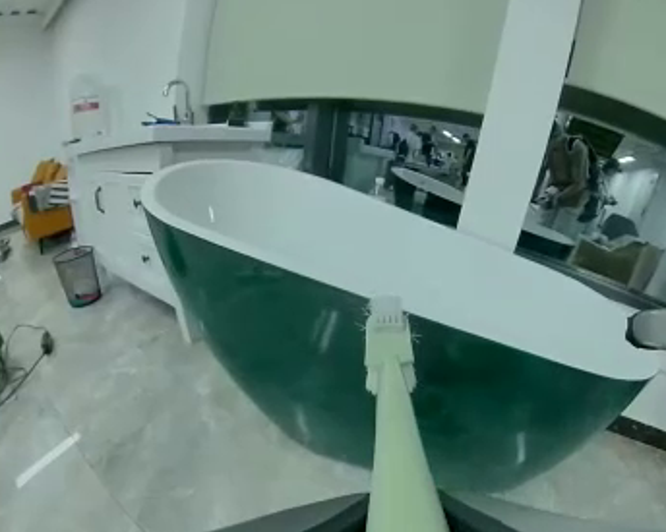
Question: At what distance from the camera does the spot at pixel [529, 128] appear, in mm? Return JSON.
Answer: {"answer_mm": 722}

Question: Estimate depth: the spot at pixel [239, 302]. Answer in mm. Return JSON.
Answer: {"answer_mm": 493}

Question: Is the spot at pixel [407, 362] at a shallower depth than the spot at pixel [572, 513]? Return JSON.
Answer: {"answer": true}

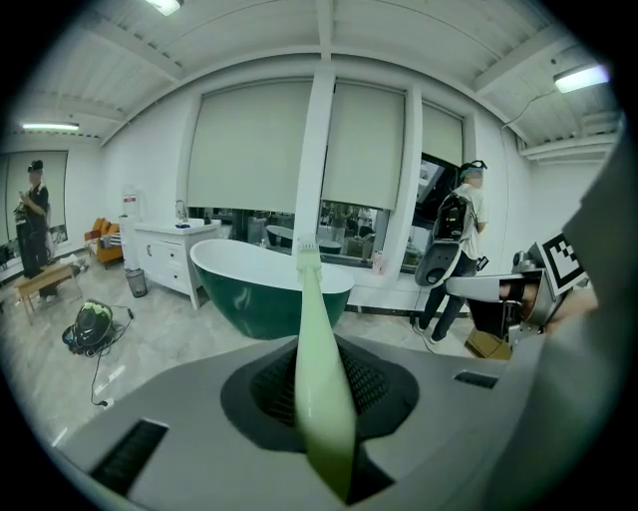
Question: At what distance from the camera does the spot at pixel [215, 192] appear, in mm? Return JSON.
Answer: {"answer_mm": 1464}

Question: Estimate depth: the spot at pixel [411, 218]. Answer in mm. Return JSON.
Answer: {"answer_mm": 1249}

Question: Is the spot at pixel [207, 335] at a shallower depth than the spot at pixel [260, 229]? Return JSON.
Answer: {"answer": true}

